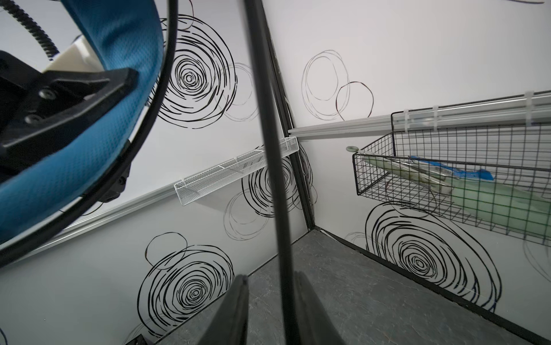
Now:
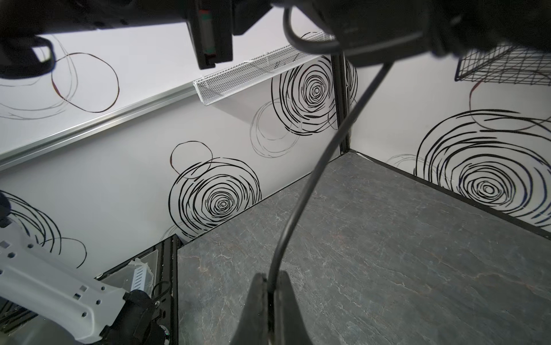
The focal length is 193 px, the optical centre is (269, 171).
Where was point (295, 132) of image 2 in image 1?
[265, 215]
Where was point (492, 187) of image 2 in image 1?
[421, 262]
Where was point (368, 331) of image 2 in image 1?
out of view
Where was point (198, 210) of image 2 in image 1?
[169, 303]
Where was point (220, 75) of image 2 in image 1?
[197, 176]
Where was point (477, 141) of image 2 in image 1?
[401, 224]
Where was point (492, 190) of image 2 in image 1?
[422, 264]
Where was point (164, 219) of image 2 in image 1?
[129, 318]
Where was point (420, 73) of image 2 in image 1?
[352, 172]
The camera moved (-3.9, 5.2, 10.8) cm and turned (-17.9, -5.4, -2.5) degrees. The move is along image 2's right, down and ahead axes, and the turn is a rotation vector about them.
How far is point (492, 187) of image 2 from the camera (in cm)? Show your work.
Same point in image 1: (421, 262)
Lens distortion: small, but non-square pixels can throw off triangulation
Depth ≈ 44.6 cm
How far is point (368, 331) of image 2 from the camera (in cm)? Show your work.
Same point in image 1: out of view, so can't triangulate
Depth ≈ 32.9 cm
